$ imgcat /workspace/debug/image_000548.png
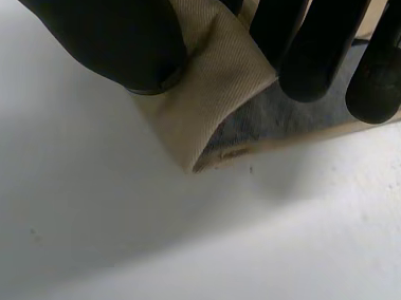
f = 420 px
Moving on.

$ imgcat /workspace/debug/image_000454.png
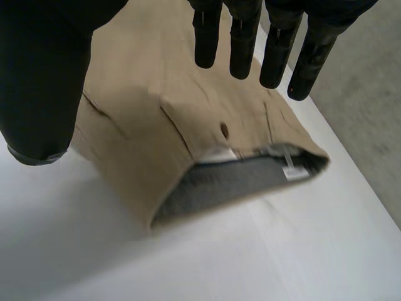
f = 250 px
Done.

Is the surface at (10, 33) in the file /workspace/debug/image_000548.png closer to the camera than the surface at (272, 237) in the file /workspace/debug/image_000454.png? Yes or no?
yes
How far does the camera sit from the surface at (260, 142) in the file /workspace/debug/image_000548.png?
14.5 cm
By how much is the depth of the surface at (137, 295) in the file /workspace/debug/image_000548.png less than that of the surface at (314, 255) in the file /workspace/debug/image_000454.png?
18.2 cm
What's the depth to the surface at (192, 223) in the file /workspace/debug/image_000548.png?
11.8 cm
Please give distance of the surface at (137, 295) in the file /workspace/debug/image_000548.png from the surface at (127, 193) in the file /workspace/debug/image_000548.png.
2.5 cm
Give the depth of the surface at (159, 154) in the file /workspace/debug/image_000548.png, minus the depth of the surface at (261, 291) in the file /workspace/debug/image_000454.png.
-8.4 cm
